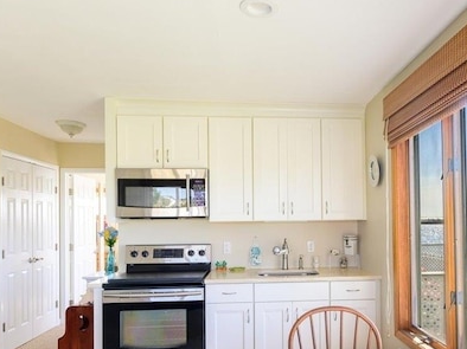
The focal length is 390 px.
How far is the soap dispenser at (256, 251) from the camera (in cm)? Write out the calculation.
Opposite edges: (255, 236), (255, 266)
True span: about 28.0 cm
Apparent span = 266 - 236 = 30 px
Depth = focal length * true span / apparent span = 390 * 28.0 / 30 = 364.0 cm
